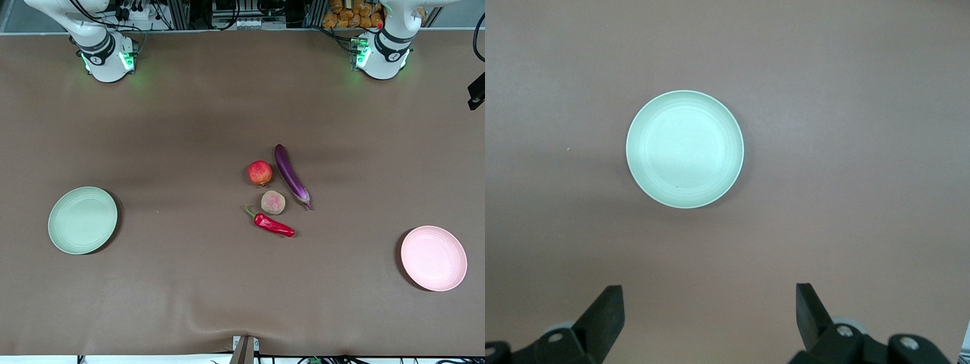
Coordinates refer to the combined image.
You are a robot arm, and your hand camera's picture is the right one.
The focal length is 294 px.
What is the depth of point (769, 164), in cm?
59.4
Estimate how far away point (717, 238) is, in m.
0.613
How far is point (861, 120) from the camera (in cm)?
58.6
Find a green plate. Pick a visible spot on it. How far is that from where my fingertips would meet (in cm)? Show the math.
Where the fingertips would meet: at (710, 289), depth: about 16.4 cm
Green plate: at (686, 149), depth: about 58.0 cm
Forward = object depth - fingertip depth = 58.0 - 16.4 = 41.6 cm
Right of the fingertips: about -7.4 cm
Down from the fingertips: about -12.7 cm
Straight-line distance = sqrt(forward^2 + right^2 + down^2) = sqrt(41.6^2 + (-7.4)^2 + (-12.7)^2) = 44.1 cm
